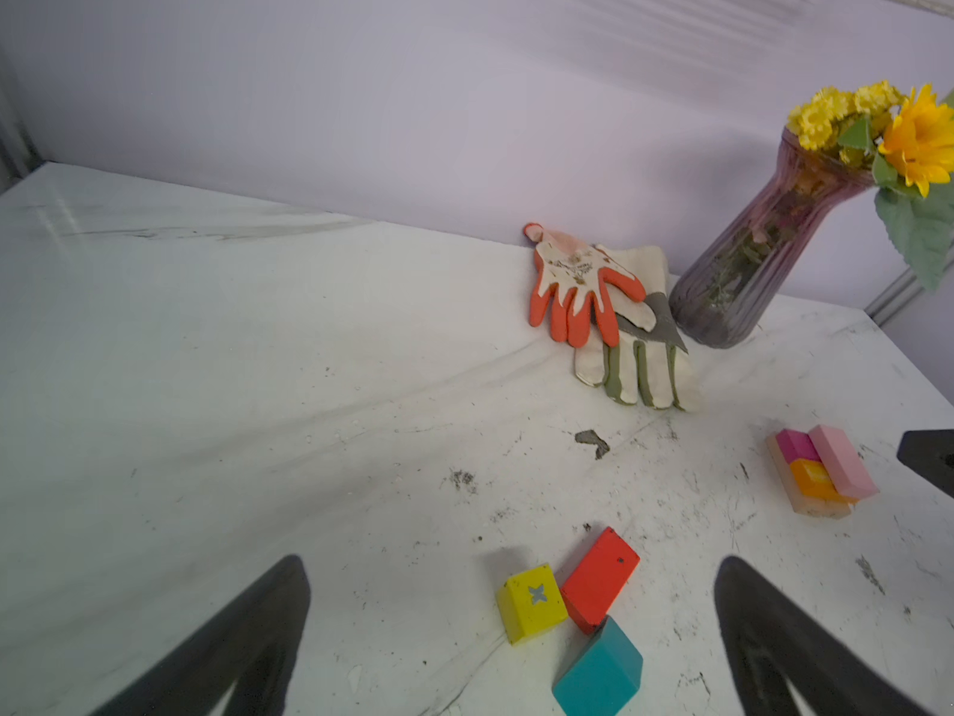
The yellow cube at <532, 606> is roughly 3.7 cm across.
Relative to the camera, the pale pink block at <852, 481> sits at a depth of 35.0 cm.
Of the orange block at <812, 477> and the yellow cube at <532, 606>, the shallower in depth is the yellow cube.
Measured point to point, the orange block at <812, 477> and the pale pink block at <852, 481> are 2.8 cm apart.
